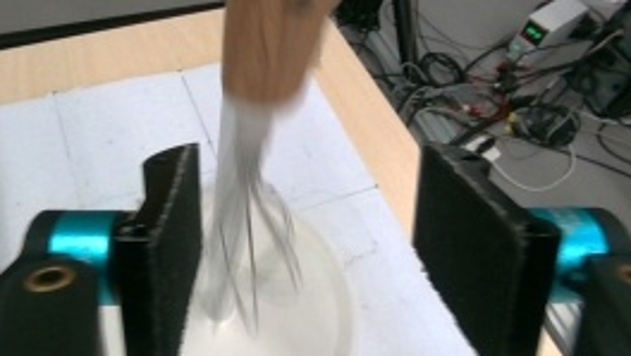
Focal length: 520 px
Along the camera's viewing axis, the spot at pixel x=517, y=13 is 1.797 m out.
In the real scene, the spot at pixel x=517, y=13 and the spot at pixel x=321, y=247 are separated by 1.635 m, point to point.
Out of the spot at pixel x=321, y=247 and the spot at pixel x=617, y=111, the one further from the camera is the spot at pixel x=617, y=111.
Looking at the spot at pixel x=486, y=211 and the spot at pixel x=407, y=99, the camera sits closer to the spot at pixel x=486, y=211.
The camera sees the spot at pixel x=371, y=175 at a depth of 0.497 m.
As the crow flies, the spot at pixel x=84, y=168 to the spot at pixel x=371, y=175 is 0.262 m.
